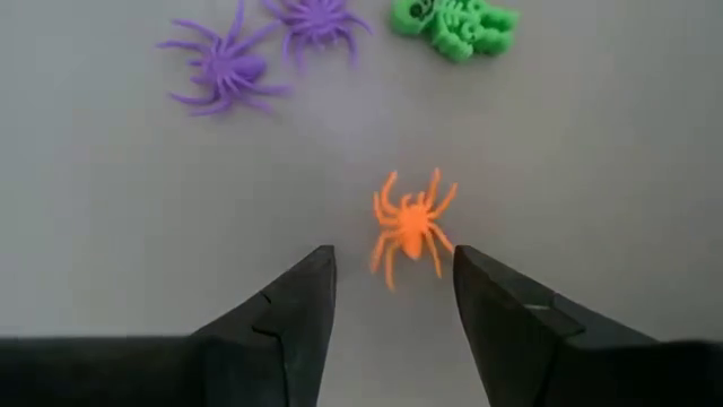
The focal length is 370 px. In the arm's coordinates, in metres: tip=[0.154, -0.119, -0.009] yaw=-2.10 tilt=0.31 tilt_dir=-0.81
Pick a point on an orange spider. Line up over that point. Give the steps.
Orange spider: pixel (409, 227)
Going straight down, the gripper lands at: (390, 256)
Offset right in the image: about 0.006 m
Offset up in the image: about 0.010 m
Image right, in the arm's axes = (cos(yaw), sin(yaw)) = (cos(-2.10), sin(-2.10)) = (-0.505, -0.863)
Image up, in the arm's axes = (-sin(yaw), cos(yaw)) = (0.863, -0.505)
Move = offset right * image right + offset up * image up = 0.006 * (-0.505, -0.863) + 0.010 * (0.863, -0.505) = (0.006, -0.010) m
New position = tip + move = (0.154, -0.119) + (0.006, -0.010) = (0.160, -0.129) m
Distance to move = sqrt(0.006^2 + (-0.010)^2) = 0.012 m
Lined up before the move (within 0.02 m)? 0.012 < 0.02, so yes
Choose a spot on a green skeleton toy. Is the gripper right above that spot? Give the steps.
Green skeleton toy: pixel (458, 26)
Going straight down, the gripper lands at: (390, 256)
Offset right in the image: about 0.020 m
Offset up in the image: about 0.072 m
Image right, in the arm's axes = (cos(yaw), sin(yaw)) = (cos(-2.10), sin(-2.10)) = (-0.505, -0.863)
Image up, in the arm's axes = (-sin(yaw), cos(yaw)) = (0.863, -0.505)
Move = offset right * image right + offset up * image up = 0.020 * (-0.505, -0.863) + 0.072 * (0.863, -0.505) = (0.052, -0.054) m
New position = tip + move = (0.154, -0.119) + (0.052, -0.054) = (0.206, -0.173) m
Distance to move = sqrt(0.052^2 + (-0.054)^2) = 0.075 m
Lined up (within 0.02 m)? 0.075 >= 0.02, so no
